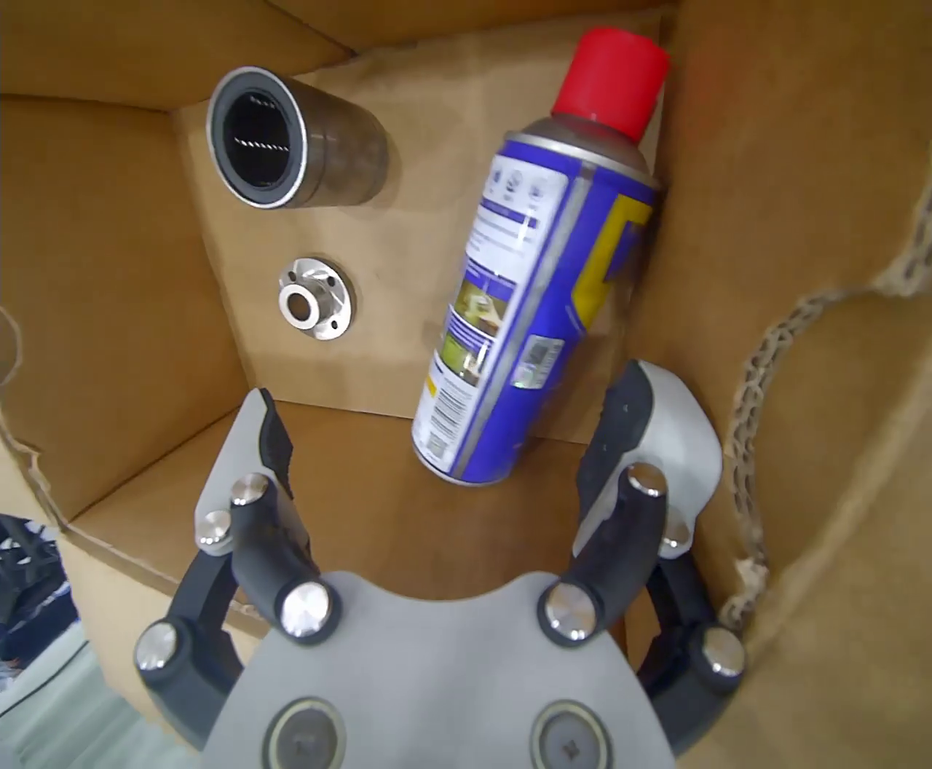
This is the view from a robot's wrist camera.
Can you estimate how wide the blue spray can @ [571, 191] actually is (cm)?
6.0 cm
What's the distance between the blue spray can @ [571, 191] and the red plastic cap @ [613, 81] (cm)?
3.8 cm
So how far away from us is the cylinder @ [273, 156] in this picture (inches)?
6.0 in
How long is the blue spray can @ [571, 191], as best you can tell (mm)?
192 mm
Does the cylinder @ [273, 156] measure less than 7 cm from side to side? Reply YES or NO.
YES
